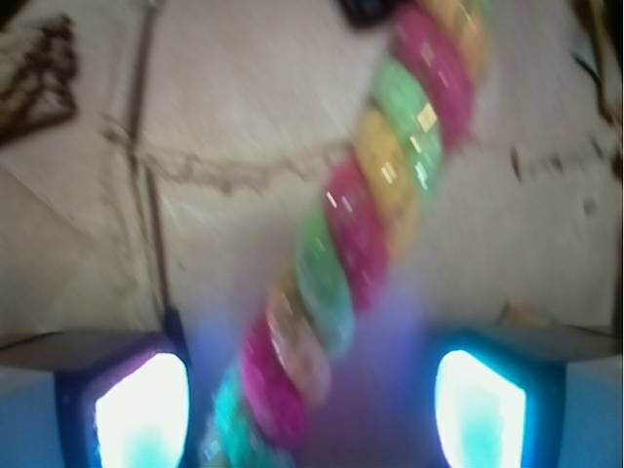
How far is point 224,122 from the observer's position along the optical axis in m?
0.07

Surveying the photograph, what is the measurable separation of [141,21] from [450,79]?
7.3 cm

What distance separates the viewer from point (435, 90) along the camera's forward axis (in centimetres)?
7.1

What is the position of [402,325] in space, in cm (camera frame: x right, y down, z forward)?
(2.4, 2.0, 7.3)

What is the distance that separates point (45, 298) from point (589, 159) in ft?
0.45

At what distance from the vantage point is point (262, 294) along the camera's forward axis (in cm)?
7.4

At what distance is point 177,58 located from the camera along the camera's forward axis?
7.2 cm

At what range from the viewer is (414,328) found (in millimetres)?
74

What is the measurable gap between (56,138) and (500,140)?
105 millimetres

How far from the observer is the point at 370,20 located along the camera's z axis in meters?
0.07

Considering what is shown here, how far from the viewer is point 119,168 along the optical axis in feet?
0.24

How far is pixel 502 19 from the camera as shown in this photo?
70 mm

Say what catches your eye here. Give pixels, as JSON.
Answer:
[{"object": "multicolored rope", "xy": [361, 234]}]

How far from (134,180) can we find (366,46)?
0.06 m

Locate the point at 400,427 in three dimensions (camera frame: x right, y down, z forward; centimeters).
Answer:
(2.5, 4.5, 7.4)
